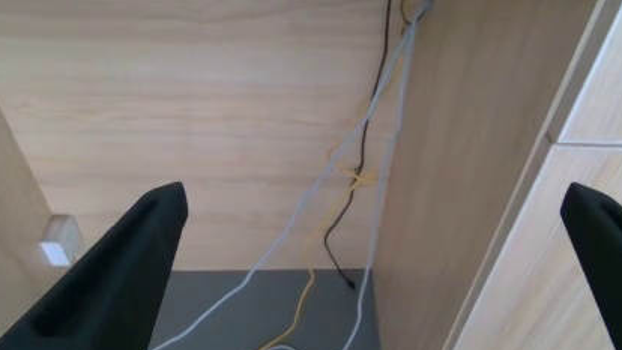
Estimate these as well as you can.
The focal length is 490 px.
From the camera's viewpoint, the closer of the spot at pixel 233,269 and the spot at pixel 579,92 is the spot at pixel 579,92.
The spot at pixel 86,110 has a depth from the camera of 973mm.
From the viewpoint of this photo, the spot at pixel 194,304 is 1196mm away.
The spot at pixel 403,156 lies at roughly 907mm from the camera.
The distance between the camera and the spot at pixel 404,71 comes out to 864mm.
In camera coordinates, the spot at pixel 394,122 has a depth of 956mm.
